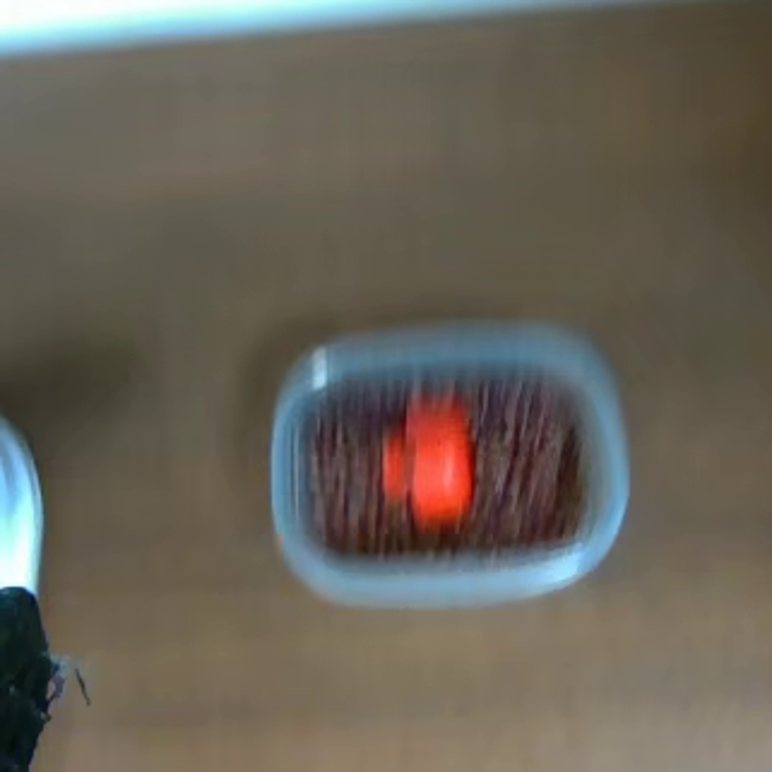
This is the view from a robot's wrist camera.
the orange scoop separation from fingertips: 11.0 inches.
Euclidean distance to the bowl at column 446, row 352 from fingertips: 11.8 inches.
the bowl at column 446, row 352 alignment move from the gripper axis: Right by 0.2 inches / down by 3.7 inches.
